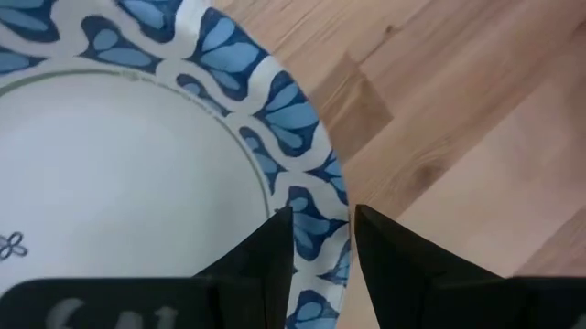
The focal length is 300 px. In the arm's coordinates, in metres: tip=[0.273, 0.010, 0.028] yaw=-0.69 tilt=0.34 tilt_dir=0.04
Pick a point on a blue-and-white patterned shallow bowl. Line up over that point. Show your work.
Blue-and-white patterned shallow bowl: pixel (163, 137)
Going straight down, the gripper lands at: (307, 205)
Offset right in the image ≈ -0.059 m
Offset up in the image ≈ 0.029 m
Image right, in the arm's axes = (cos(yaw), sin(yaw)) = (cos(-0.69), sin(-0.69)) = (0.771, -0.637)
Image up, in the arm's axes = (-sin(yaw), cos(yaw)) = (0.637, 0.771)
Move = offset right * image right + offset up * image up = -0.059 * (0.771, -0.637) + 0.029 * (0.637, 0.771) = (-0.027, 0.060) m
Goal = tip + move = (0.273, 0.010) + (-0.027, 0.060) = (0.246, 0.070) m
Length of the move = sqrt((-0.027)^2 + 0.060^2) = 0.066 m
Lined up already (within 0.02 m)? 0.066 >= 0.02, so no
